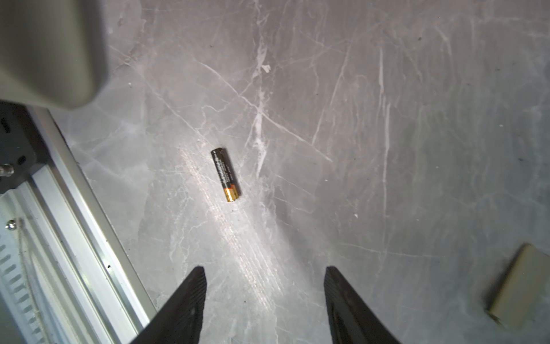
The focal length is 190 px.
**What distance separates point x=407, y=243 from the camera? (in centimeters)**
About 15.5 centimeters.

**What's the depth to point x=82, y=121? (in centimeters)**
Estimated at 18.5 centimeters.

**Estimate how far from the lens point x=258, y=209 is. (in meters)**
Point x=258, y=209 sits about 0.168 meters away.

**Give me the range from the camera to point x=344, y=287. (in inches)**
It's roughly 3.0 inches from the lens.

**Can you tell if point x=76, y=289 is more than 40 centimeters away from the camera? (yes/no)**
No.

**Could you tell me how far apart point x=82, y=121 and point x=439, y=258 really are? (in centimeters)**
Close to 33.3 centimeters.

